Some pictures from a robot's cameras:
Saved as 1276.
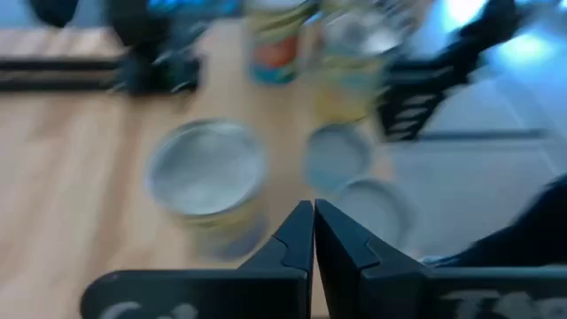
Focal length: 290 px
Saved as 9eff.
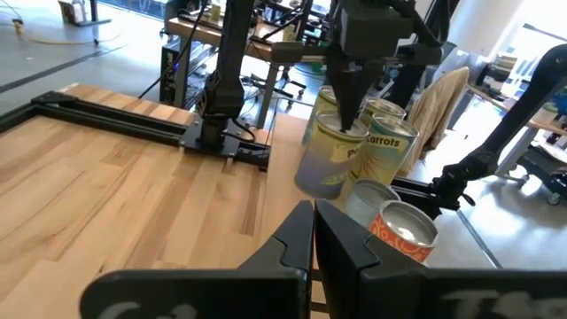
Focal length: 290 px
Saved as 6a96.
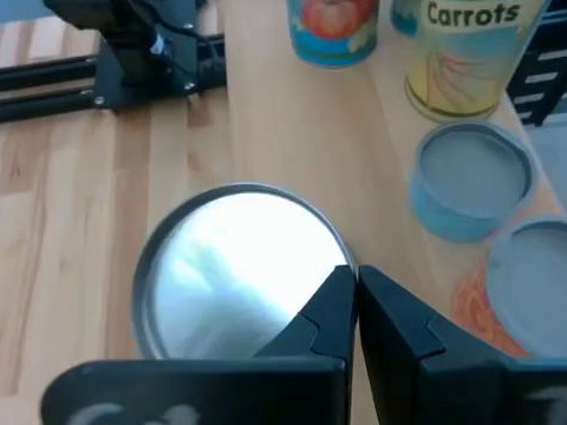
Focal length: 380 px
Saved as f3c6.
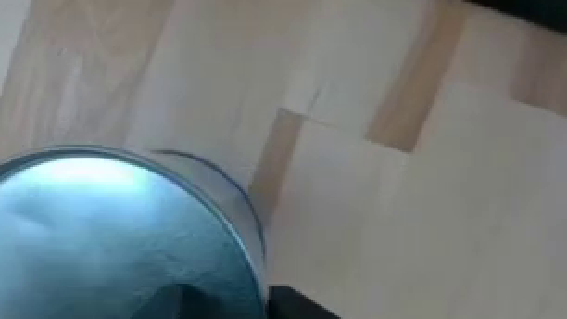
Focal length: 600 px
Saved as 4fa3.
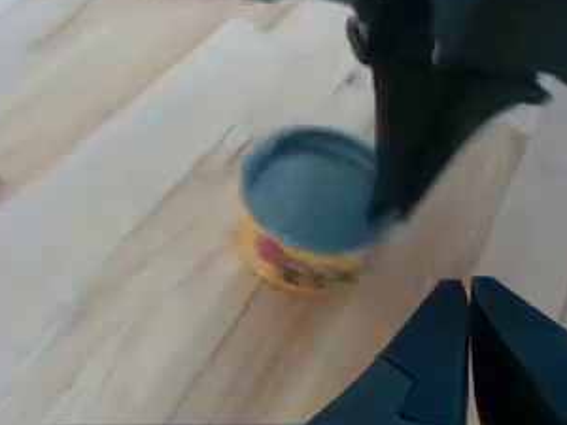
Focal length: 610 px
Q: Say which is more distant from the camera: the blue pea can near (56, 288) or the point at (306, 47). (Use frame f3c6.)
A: The point at (306, 47), by depth.
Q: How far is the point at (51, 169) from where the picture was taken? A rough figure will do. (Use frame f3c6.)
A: That's 101 mm.
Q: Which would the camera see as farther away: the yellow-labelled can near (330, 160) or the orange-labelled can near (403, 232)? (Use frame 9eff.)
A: I think the yellow-labelled can.
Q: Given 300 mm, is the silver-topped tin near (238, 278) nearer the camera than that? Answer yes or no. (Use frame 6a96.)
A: Yes.
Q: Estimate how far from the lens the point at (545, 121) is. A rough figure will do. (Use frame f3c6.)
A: Looks like 197 mm.
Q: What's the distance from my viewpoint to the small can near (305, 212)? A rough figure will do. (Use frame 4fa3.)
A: About 241 mm from the camera.
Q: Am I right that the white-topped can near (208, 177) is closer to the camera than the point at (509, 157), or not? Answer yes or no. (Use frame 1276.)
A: Yes.
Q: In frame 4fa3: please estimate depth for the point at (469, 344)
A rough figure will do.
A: About 81 mm from the camera.
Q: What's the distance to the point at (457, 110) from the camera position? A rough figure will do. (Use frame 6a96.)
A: Close to 233 mm.
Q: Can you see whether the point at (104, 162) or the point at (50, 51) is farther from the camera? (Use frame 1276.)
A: The point at (50, 51), I'd say.
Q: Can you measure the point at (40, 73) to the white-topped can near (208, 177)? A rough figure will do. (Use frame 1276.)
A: Just about 482 mm.
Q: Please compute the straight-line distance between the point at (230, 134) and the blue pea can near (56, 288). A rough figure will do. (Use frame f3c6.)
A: approx 99 mm
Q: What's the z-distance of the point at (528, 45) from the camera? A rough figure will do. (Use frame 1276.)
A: 2101 mm.
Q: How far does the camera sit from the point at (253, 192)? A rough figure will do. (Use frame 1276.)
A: Around 266 mm.
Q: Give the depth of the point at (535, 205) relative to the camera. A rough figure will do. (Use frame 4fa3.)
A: Estimated at 300 mm.
